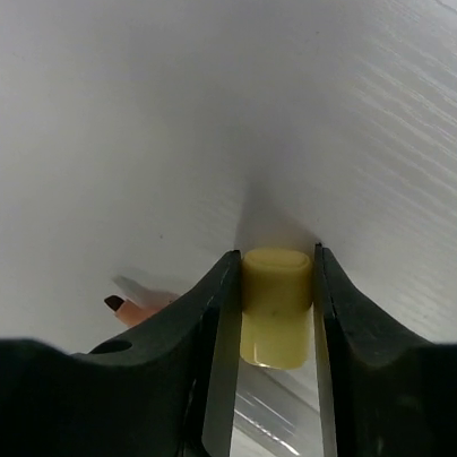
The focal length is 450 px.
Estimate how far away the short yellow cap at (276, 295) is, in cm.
14.2
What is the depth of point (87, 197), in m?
0.153
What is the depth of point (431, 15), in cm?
12.0
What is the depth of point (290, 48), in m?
0.127
